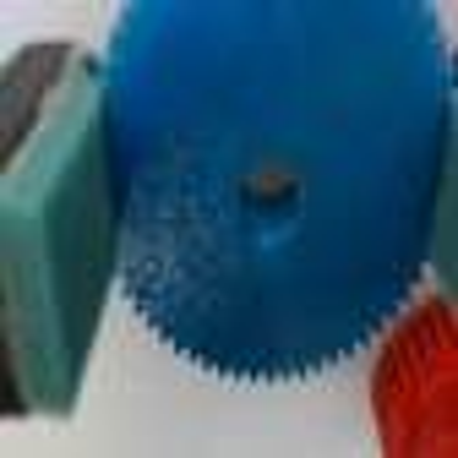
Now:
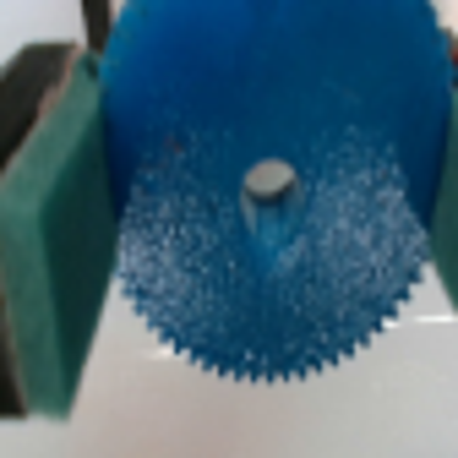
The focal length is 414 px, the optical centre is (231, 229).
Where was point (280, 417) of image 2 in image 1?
out of view
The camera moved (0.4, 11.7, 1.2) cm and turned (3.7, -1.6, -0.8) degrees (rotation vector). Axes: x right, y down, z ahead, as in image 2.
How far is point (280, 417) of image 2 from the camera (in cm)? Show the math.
Match in image 1: out of view, so can't triangulate
Depth ≈ 40.3 cm
